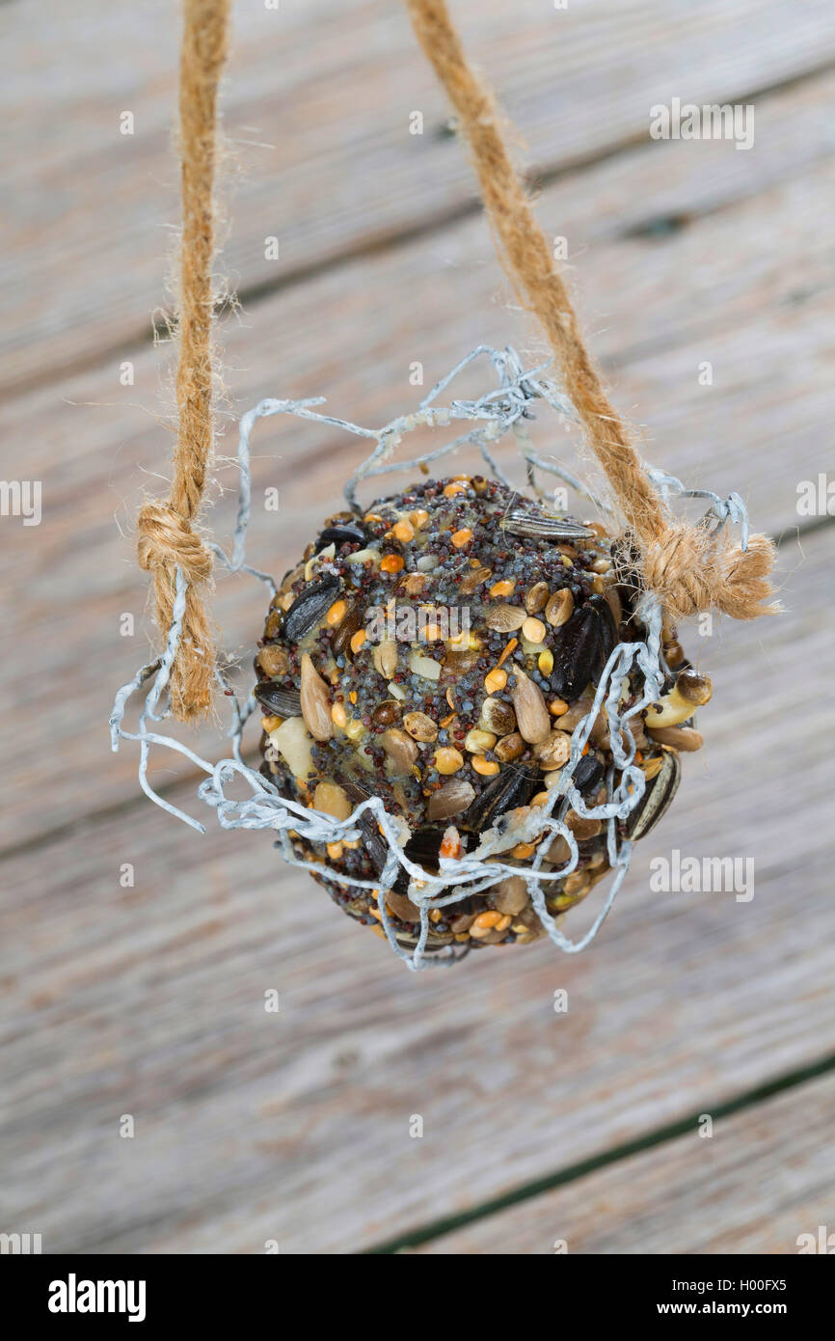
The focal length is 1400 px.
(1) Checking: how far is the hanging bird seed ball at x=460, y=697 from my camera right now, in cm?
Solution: Approximately 18.6 centimetres
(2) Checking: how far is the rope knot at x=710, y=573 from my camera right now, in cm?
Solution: Approximately 18.1 centimetres
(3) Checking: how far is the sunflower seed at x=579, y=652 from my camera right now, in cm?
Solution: Approximately 18.8 centimetres
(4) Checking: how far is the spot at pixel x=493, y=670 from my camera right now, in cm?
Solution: Approximately 18.6 centimetres
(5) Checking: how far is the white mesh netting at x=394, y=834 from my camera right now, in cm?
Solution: Approximately 18.6 centimetres
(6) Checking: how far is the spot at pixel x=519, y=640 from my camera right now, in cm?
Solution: Approximately 18.8 centimetres
